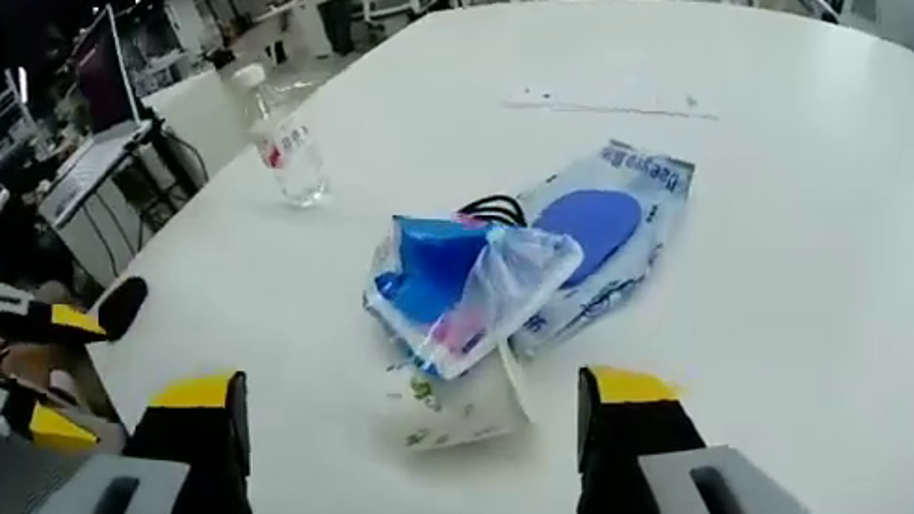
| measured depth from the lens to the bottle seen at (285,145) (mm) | 402 |
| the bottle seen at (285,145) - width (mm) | 55 |
